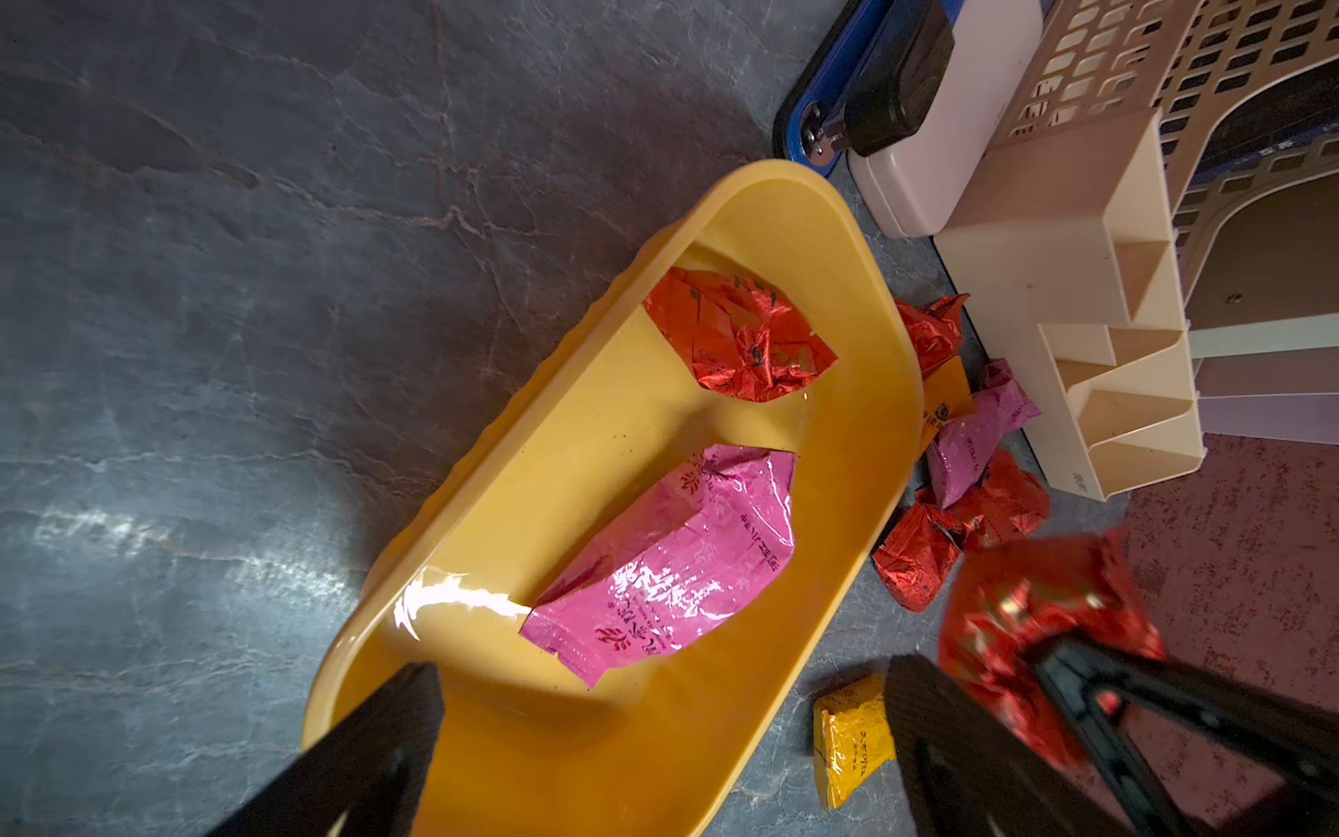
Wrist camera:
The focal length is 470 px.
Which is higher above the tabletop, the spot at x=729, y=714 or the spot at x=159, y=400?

It's the spot at x=729, y=714.

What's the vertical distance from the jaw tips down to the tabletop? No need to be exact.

The tips are 12 cm up.

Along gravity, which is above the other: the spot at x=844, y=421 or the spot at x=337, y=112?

It's the spot at x=844, y=421.

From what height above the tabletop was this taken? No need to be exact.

It's 19 cm up.

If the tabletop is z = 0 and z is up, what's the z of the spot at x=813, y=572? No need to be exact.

It's 5 cm up.

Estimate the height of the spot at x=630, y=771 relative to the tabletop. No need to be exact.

Its height is 3 cm.

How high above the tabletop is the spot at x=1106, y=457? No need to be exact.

Its height is 4 cm.

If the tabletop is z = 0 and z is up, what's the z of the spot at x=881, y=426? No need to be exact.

It's 5 cm up.

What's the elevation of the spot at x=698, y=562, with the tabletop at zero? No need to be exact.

Its height is 5 cm.

